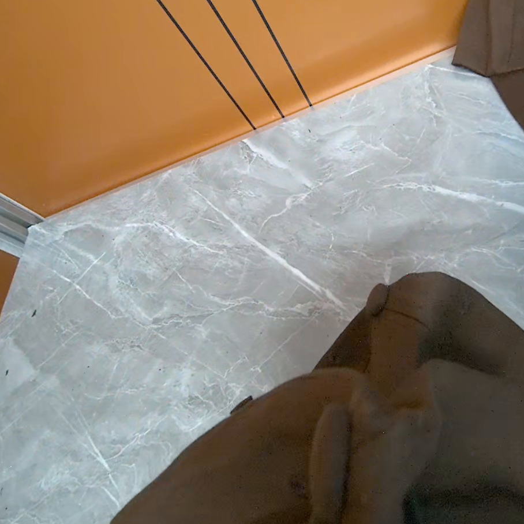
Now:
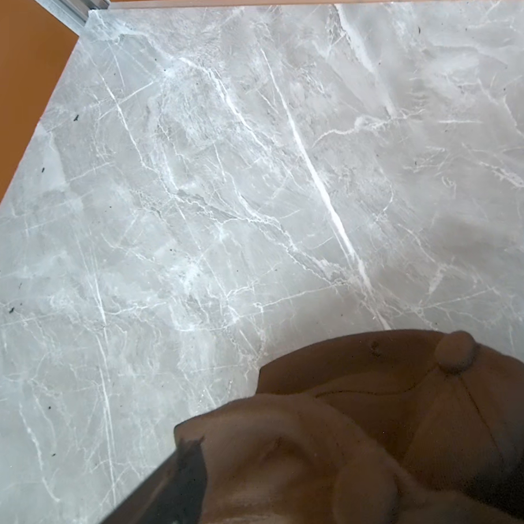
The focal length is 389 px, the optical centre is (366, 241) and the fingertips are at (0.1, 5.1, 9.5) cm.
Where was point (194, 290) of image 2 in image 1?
[192, 390]
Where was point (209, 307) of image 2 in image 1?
[210, 395]
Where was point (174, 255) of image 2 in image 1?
[164, 371]
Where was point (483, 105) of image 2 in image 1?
[371, 153]
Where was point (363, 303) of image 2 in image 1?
[340, 317]
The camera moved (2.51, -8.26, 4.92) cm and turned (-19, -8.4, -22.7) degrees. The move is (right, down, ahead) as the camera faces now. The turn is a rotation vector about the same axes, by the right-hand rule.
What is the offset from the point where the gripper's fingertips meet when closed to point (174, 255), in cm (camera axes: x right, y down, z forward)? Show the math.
In image 1: (164, 371)
Lens distortion: small, but non-square pixels can throw off triangulation
Estimated depth ~ 30.1 cm
Right of the camera = (x - centre x) * depth / focal length = (174 - 366) * 30.1 / 389 = -14.9 cm
Down from the camera = (y - centre y) * depth / focal length = (255 - 241) * 30.1 / 389 = 1.1 cm
Offset = (right, down, depth) - fingertips = (-14.9, 1.1, 30.1) - (0.1, 5.1, 9.5) = (-15.0, -4.0, 20.6) cm
Between the fingers? no
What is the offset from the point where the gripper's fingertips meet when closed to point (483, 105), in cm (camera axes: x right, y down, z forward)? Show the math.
In image 1: (371, 153)
Lens distortion: small
With the camera's turn undone = (371, 153) rotated by (19, 8.4, 22.7) degrees = (500, 24)
Parallax in y = 24 - 105 = -81 px
Pixels from centre = 24 - 241 = -217 px
Depth = (focal length * move down - pixels from centre * move ahead) / parallax = (389 * (-8.26) - (-217) * 4.92) / (-81) = (-3213.14 - (-1067.64)) / (-81) = -2145.5 / (-81) = 26.5 cm
Right of the camera ~ 7.9 cm
Down from the camera ~ -8.6 cm
Offset = (right, down, depth) - fingertips = (7.9, -8.6, 26.5) - (0.1, 5.1, 9.5) = (7.8, -13.7, 17.0) cm
Between the fingers? no
